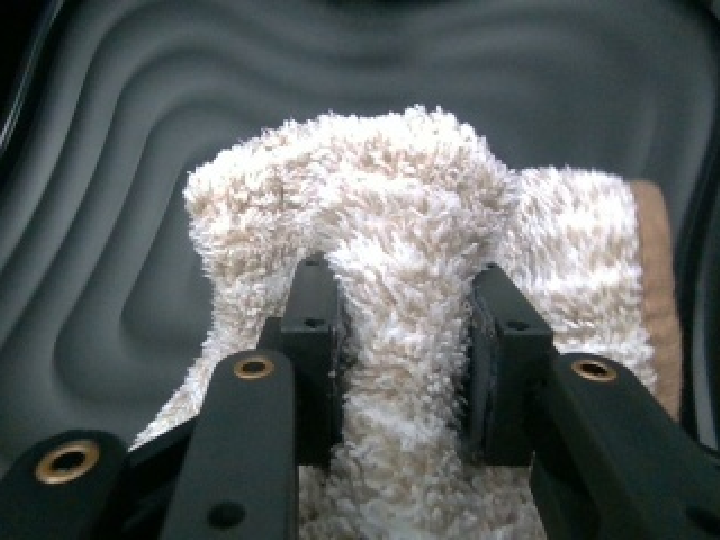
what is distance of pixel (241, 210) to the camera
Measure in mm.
Around 103 millimetres.

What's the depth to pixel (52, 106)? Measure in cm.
20.1 centimetres.

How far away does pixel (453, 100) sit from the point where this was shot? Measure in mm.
I'd estimate 191 millimetres.

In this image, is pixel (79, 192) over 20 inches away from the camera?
Nope.

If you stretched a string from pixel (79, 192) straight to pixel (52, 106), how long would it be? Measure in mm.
45 millimetres or so.

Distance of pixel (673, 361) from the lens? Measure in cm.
Estimated at 9.8 centimetres.

